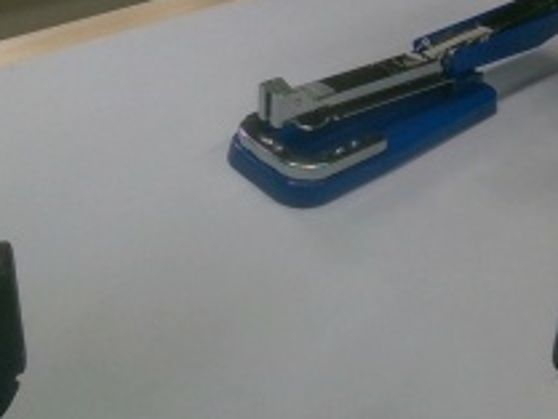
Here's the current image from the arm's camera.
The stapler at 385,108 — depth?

Roughly 260 mm.

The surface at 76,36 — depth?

Roughly 438 mm.

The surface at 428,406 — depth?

Roughly 165 mm.

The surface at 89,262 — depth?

Roughly 208 mm.

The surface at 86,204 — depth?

Roughly 236 mm.

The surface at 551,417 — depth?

Roughly 164 mm.

